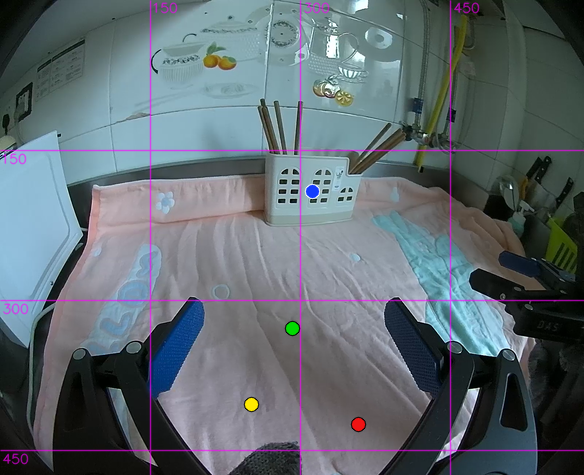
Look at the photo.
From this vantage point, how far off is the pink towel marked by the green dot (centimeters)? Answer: 25.4 cm
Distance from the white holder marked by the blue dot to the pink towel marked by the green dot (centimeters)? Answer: 25.7 cm
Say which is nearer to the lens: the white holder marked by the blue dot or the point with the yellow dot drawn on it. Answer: The point with the yellow dot drawn on it
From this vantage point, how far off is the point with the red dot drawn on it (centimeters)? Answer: 15.6 cm
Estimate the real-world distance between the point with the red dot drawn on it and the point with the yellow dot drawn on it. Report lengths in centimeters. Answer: 10.8 cm
